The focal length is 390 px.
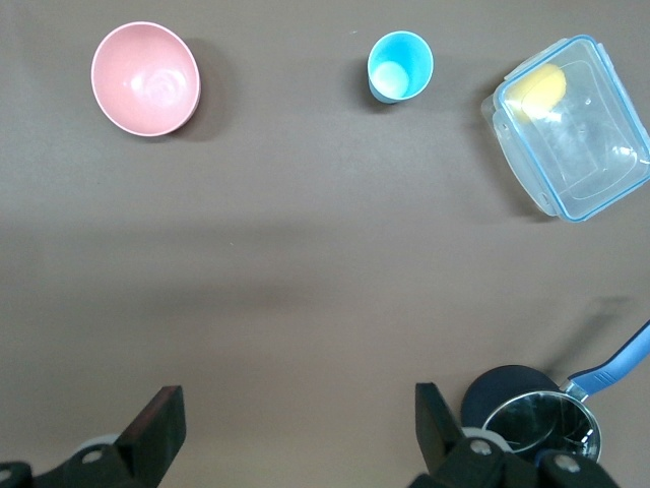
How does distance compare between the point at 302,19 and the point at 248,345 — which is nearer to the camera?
the point at 302,19

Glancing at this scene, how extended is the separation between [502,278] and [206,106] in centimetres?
49.1

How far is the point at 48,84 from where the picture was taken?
1.760 ft

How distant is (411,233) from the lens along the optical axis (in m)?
0.569

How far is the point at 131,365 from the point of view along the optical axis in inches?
23.81

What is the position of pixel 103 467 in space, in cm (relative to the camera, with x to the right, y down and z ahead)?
(-5.7, 5.6, 9.8)

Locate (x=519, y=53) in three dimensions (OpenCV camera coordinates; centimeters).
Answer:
(26.0, -26.0, 52.8)

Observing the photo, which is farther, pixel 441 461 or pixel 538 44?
pixel 538 44

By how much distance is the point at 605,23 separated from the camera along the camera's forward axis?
521mm

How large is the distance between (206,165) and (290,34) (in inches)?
8.32

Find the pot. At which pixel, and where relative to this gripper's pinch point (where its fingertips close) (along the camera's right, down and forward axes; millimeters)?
(528,419), offset (314, 202, 424)

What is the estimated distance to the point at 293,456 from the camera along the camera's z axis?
0.631 meters

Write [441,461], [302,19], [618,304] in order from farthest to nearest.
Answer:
1. [618,304]
2. [302,19]
3. [441,461]

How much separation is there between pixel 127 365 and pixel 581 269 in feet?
2.307

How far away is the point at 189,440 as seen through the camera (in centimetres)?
62.6

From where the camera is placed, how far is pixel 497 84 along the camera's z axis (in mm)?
535

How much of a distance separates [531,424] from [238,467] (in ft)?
1.529

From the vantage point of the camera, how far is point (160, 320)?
59.2 cm
